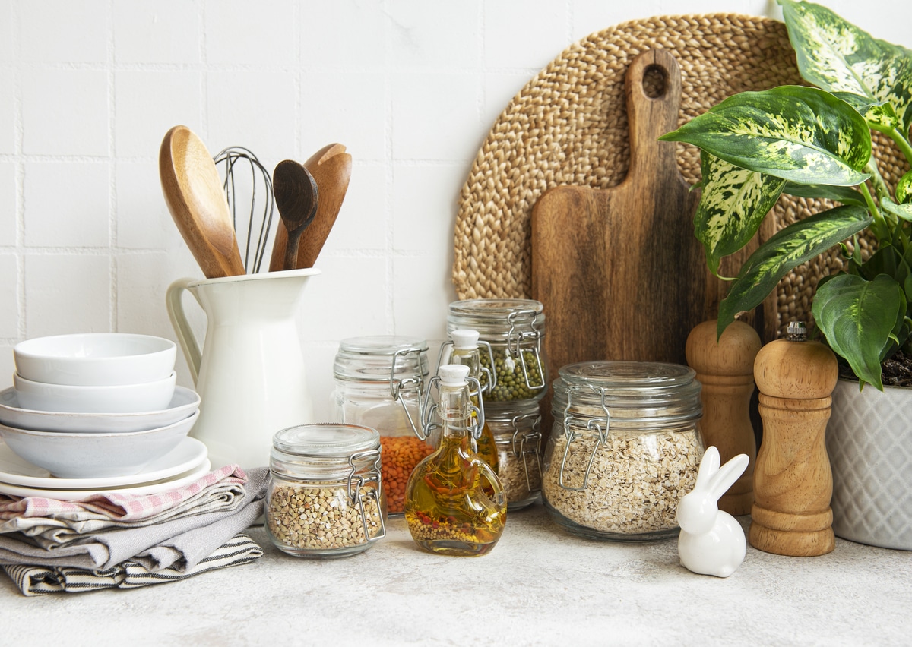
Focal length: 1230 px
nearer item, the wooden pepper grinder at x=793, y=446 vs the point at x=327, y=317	wooden pepper grinder at x=793, y=446
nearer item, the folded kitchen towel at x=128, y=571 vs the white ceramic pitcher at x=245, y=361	folded kitchen towel
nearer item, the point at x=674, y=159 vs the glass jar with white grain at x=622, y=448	glass jar with white grain at x=622, y=448
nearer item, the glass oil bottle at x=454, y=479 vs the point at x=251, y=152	glass oil bottle at x=454, y=479
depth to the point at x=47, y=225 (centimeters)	120.7
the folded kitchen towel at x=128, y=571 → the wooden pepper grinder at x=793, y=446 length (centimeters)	56.1
